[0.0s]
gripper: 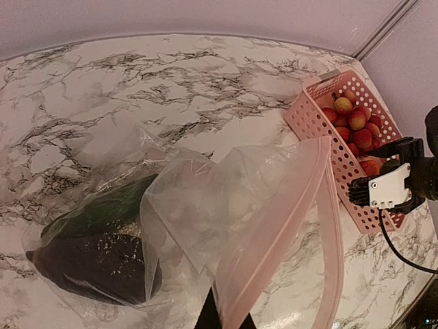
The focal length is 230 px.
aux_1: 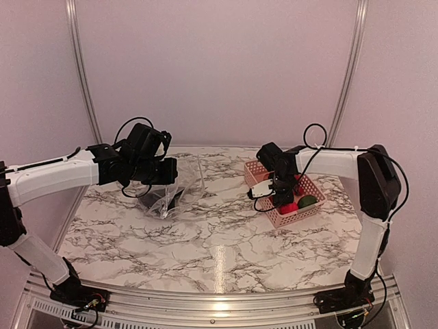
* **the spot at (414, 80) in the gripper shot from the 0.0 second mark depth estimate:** 490 millimetres
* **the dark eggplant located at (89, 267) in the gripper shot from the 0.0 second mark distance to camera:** 214 millimetres
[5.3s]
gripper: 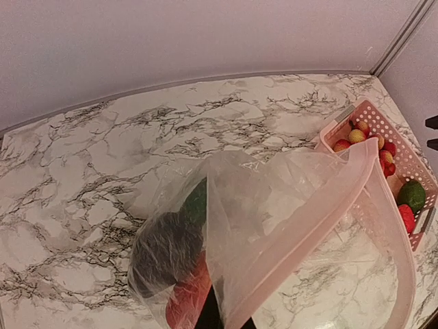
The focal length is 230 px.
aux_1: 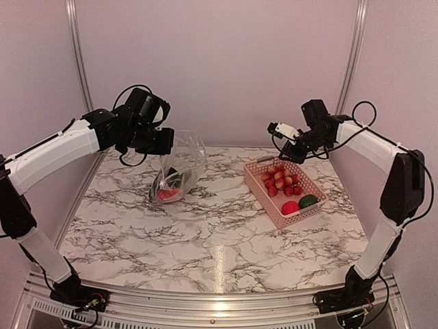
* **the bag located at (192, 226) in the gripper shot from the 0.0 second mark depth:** 286 millimetres
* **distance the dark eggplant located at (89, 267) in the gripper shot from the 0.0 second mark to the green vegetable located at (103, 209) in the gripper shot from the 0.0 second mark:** 73 millimetres
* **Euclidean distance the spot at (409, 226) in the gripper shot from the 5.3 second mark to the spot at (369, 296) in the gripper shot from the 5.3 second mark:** 157 millimetres
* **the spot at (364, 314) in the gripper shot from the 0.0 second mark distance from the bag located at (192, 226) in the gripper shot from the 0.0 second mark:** 347 millimetres
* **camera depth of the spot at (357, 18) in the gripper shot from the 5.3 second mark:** 430 millimetres
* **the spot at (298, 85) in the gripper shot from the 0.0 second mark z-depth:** 458 millimetres
